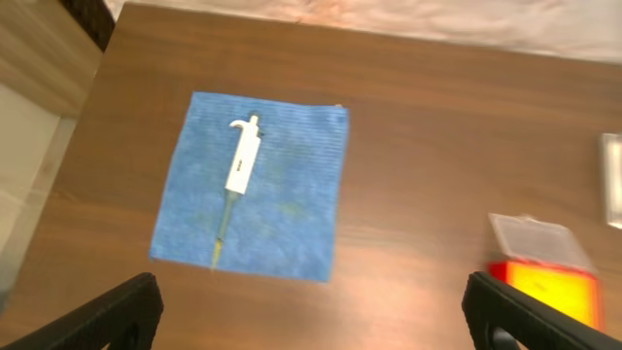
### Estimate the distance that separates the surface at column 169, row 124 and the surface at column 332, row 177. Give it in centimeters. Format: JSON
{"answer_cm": 30.7}

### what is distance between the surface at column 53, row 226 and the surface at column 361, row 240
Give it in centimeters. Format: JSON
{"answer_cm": 50.7}

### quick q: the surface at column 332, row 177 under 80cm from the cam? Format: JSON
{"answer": true}

